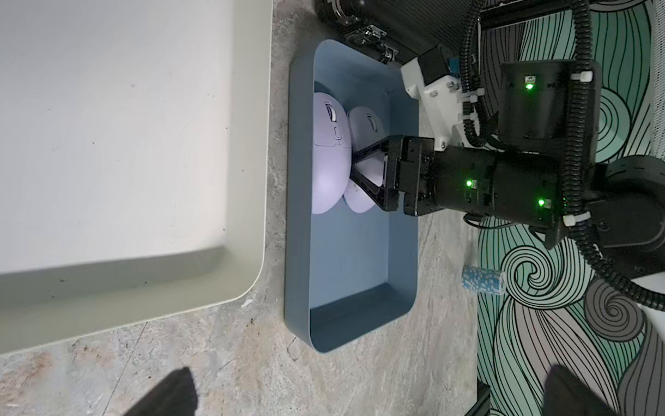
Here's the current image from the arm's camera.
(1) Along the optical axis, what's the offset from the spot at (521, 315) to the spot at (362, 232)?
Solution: -29.2 cm
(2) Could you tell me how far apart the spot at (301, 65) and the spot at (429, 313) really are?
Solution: 40.7 cm
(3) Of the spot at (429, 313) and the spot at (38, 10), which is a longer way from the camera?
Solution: the spot at (429, 313)
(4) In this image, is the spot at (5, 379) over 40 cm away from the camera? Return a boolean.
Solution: false
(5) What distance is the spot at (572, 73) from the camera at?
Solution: 22.1 cm
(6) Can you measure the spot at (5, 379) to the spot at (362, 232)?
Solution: 30.5 cm
